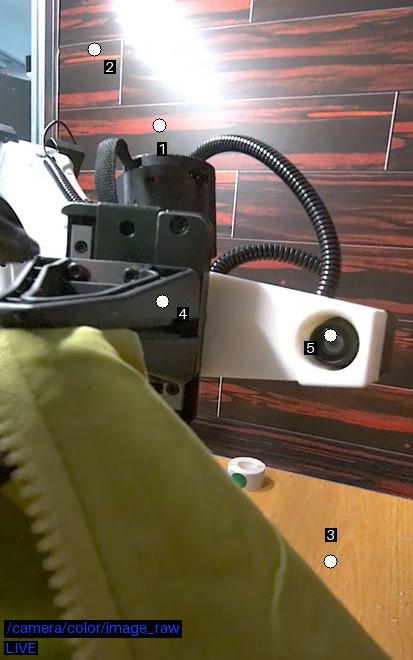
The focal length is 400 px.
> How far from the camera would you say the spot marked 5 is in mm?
That's 155 mm.
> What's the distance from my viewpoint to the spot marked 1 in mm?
741 mm or so.
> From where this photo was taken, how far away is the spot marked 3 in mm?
Estimated at 441 mm.
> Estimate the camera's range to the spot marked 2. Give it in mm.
It's about 775 mm away.
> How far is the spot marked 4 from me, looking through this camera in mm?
142 mm, roughly.
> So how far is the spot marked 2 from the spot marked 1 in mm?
189 mm or so.
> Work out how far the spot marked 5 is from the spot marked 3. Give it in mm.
Roughly 400 mm in a straight line.
